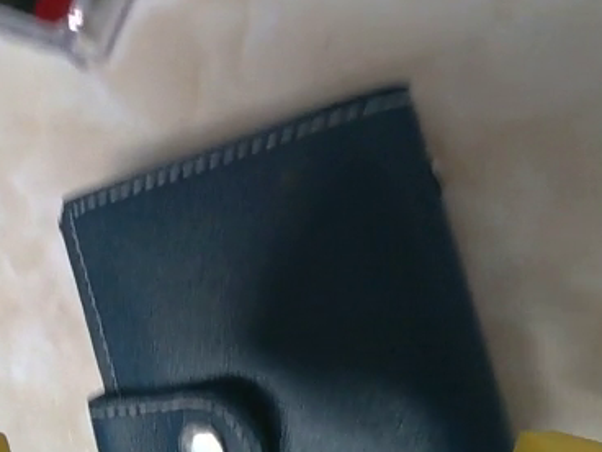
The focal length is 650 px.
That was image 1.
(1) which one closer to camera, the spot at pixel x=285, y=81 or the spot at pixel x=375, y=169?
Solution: Going with the spot at pixel x=375, y=169.
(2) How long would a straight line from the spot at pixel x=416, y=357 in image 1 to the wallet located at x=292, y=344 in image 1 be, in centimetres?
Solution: About 2.1 centimetres apart.
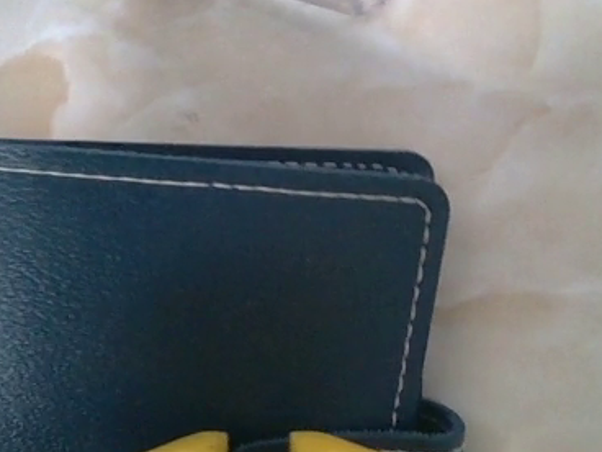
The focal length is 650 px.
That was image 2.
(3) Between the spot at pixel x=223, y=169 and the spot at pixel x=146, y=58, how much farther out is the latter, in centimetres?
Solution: 4.5 centimetres behind.
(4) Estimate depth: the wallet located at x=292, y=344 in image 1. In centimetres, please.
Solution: It's 11.2 centimetres away.
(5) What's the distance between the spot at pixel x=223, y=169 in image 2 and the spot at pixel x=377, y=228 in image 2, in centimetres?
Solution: Around 2.3 centimetres, point to point.
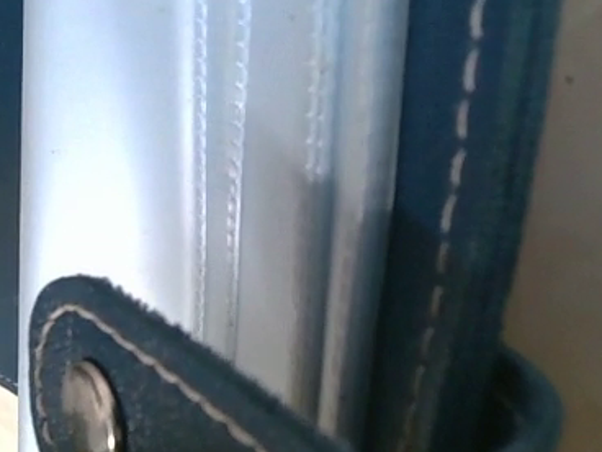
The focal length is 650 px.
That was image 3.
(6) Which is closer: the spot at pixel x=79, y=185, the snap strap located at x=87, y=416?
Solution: That's the snap strap located at x=87, y=416.
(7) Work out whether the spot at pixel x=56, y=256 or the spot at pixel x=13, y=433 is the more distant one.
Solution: The farther one is the spot at pixel x=13, y=433.
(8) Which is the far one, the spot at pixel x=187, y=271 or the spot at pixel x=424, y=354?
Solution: The spot at pixel x=187, y=271.
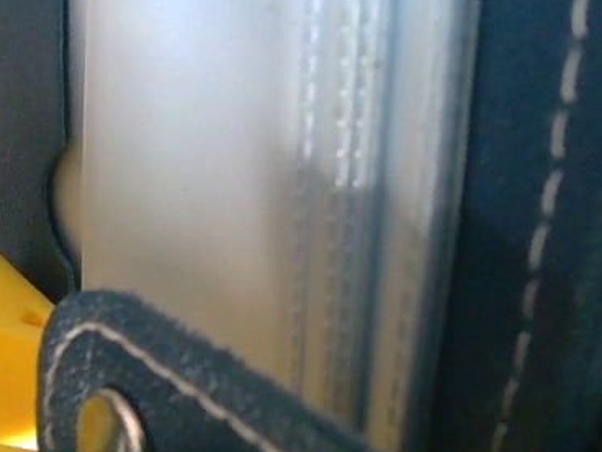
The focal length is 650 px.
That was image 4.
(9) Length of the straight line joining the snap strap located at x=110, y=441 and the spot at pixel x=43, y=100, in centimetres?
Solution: Best guess: 7.6 centimetres.
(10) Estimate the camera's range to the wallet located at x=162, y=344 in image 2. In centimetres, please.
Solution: It's about 8.8 centimetres away.
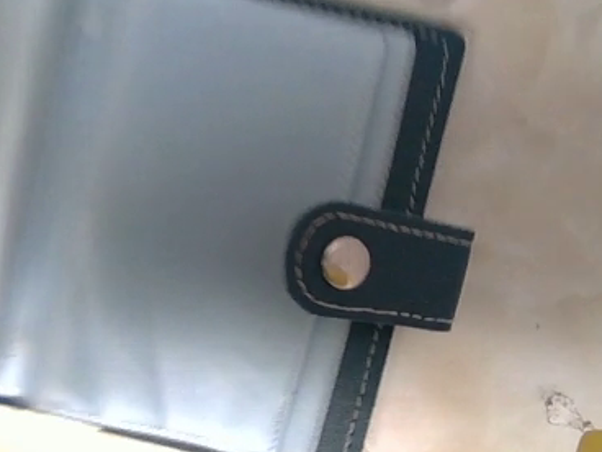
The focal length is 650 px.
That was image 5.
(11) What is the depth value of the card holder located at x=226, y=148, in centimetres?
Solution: I'd say 13.3 centimetres.
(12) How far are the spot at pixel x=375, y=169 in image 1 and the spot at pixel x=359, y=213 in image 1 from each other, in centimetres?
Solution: Just about 0.8 centimetres.
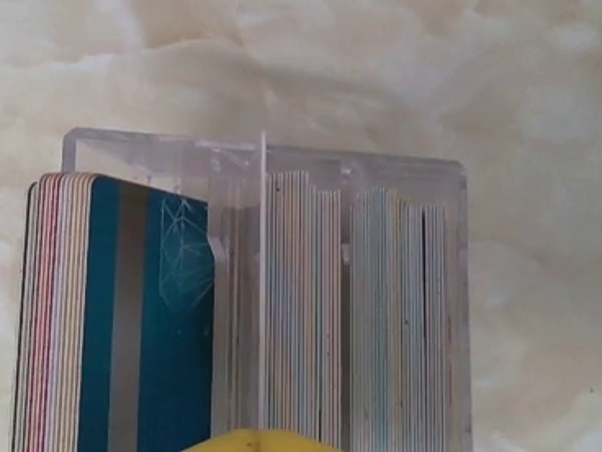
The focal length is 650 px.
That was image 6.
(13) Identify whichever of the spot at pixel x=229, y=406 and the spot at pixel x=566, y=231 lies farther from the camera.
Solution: It's the spot at pixel x=566, y=231.
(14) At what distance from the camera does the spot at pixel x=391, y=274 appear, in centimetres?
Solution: About 15.6 centimetres.
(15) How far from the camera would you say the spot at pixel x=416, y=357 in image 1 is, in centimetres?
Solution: Approximately 10.6 centimetres.
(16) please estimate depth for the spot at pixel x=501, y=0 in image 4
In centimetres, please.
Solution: Estimated at 5.2 centimetres.
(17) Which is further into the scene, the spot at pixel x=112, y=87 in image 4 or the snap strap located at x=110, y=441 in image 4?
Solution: The spot at pixel x=112, y=87 in image 4 is deeper.
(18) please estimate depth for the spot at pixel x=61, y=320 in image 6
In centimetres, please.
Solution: Maybe 12.5 centimetres.
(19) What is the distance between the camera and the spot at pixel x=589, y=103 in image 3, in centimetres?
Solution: Maybe 6.8 centimetres.
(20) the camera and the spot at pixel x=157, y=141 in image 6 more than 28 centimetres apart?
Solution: No.
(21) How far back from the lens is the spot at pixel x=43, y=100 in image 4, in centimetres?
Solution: It's 10.9 centimetres away.
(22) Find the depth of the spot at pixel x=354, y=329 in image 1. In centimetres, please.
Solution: Roughly 10.8 centimetres.
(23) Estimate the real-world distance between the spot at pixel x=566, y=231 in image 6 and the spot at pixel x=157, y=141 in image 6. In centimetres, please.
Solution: I get 14.0 centimetres.
